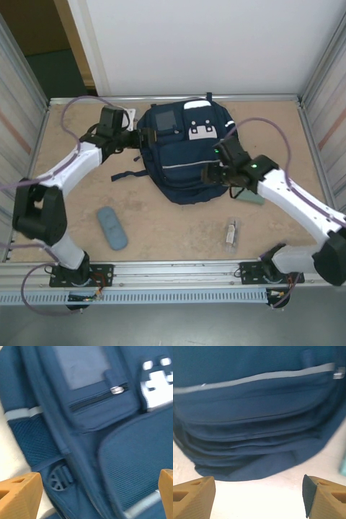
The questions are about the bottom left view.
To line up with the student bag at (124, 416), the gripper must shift right.
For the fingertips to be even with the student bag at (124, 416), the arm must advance 6 in.
